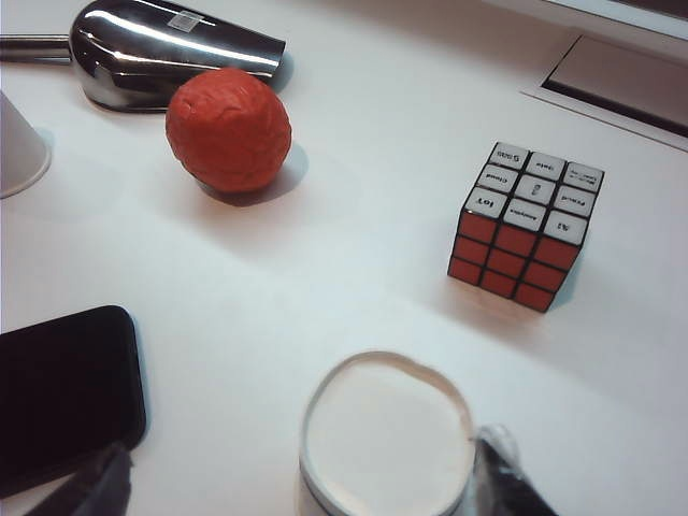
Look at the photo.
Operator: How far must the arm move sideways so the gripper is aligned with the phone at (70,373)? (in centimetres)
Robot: 13.1 cm to the left or so.
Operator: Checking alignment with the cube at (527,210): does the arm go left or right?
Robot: For the cube at (527,210), it's right.
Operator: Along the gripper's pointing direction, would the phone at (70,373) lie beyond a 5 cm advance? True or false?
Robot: true
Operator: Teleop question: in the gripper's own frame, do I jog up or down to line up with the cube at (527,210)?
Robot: Move down.
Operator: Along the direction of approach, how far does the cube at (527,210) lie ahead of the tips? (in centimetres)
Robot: Roughly 15.5 cm.
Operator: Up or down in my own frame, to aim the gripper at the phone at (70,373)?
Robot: Shift down.
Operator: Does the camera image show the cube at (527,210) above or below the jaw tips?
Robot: In the camera image, the cube at (527,210) is above the jaw tips.
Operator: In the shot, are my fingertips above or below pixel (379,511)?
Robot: The fingertips appear above pixel (379,511) in the shot.
